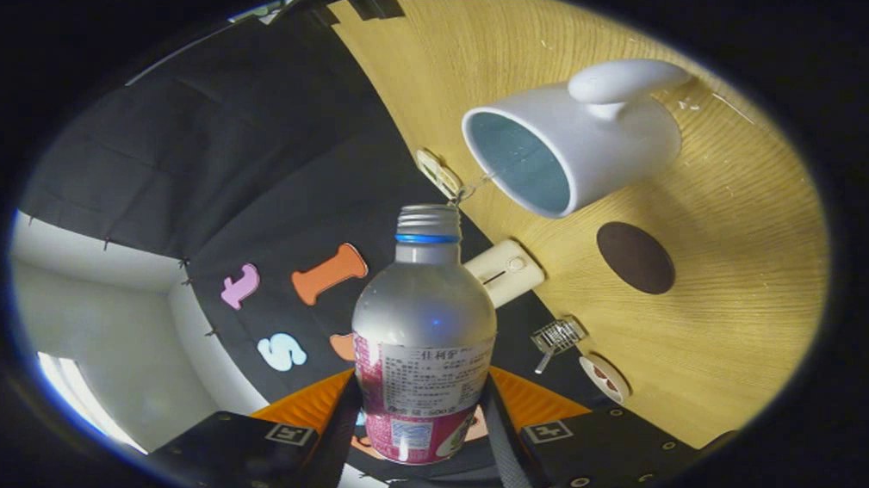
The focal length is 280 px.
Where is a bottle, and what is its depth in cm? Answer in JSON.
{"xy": [425, 311], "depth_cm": 10.3}
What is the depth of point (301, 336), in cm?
105.5
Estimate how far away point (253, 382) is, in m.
1.112
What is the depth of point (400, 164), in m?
1.021
